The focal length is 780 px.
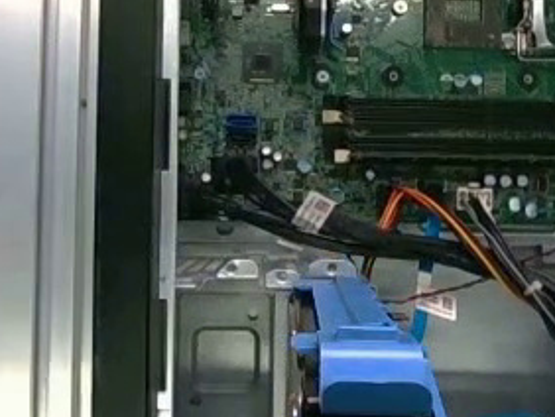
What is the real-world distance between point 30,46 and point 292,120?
15.5 cm

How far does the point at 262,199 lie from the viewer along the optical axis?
1.195ft

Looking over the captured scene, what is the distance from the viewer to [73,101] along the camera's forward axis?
44.2 cm

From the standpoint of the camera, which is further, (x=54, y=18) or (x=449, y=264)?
(x=54, y=18)

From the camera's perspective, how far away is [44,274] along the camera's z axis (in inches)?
17.41

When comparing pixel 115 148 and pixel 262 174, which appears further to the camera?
pixel 262 174

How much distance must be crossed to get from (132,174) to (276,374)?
8.14 inches

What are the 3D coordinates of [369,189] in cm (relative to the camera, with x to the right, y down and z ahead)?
(4.9, -1.0, 41.9)

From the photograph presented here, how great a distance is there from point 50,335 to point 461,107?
0.260 m

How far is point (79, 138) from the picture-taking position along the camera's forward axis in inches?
17.42

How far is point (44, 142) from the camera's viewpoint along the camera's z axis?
442 mm

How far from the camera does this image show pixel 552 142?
0.417 meters

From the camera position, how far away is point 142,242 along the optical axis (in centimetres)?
26.6

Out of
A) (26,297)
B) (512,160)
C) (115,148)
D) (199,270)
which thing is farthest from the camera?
(26,297)

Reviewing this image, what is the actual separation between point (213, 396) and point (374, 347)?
1.062 feet

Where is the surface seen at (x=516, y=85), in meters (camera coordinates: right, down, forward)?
(0.132, -0.068, 0.424)

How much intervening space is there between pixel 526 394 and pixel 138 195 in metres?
0.281

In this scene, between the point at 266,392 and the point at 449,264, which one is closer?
the point at 449,264

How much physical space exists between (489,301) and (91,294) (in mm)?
256

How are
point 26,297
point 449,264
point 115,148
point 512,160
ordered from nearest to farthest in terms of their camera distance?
point 115,148 → point 449,264 → point 512,160 → point 26,297

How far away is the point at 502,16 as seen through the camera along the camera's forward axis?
42.3 cm

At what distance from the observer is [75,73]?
0.442 meters

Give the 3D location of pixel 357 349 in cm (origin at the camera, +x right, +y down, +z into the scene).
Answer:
(1.3, 2.3, 12.9)
